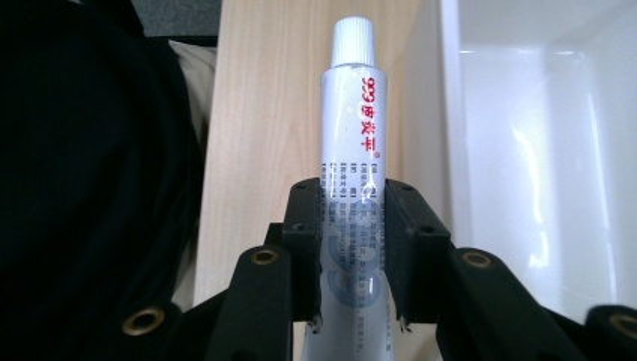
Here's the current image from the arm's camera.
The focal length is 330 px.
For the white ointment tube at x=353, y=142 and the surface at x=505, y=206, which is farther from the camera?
surface at x=505, y=206

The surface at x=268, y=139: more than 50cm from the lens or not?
No.

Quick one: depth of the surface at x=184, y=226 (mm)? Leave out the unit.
311

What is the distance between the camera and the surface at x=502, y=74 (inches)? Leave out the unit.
10.8

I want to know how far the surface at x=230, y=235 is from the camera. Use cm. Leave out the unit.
25.8

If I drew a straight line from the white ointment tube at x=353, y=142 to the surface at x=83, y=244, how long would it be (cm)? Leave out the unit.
28.3

